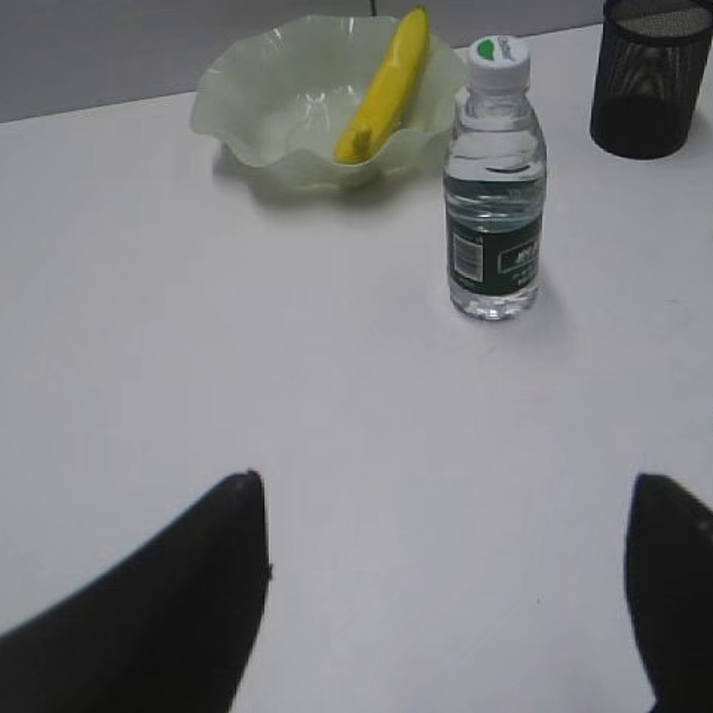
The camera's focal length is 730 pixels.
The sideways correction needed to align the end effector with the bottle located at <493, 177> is 3.1 centimetres to the right.
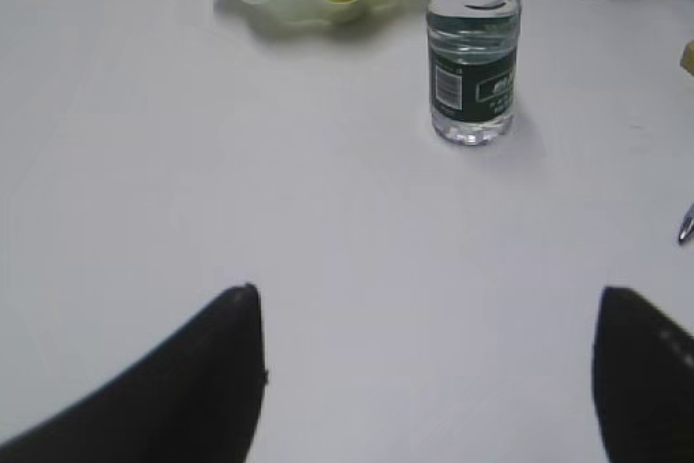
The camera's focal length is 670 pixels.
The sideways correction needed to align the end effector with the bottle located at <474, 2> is 3.2 centimetres to the right.
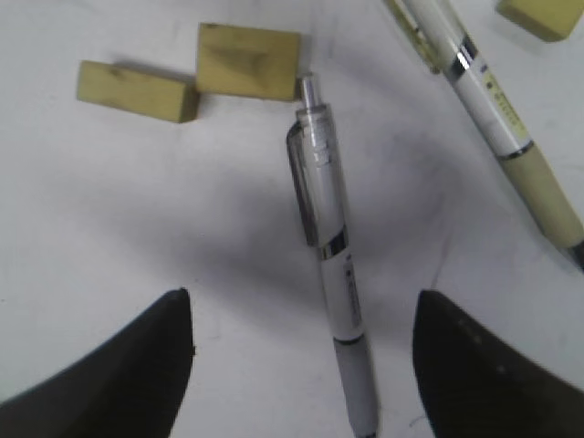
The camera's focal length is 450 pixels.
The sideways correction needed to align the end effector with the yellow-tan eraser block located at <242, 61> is 1.8 centimetres to the left.
